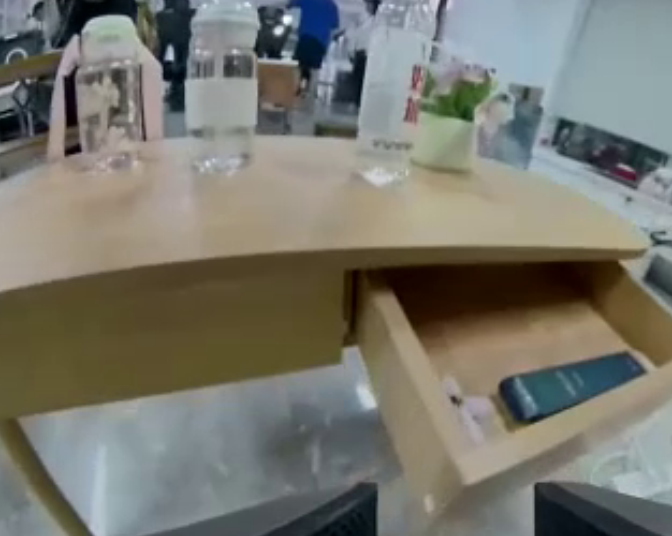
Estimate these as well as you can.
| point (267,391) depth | 25.2 inches |
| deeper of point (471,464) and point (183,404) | Point (183,404) |
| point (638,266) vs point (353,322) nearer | Point (353,322) |
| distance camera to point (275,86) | 113.1 inches |
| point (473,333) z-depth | 11.2 inches |
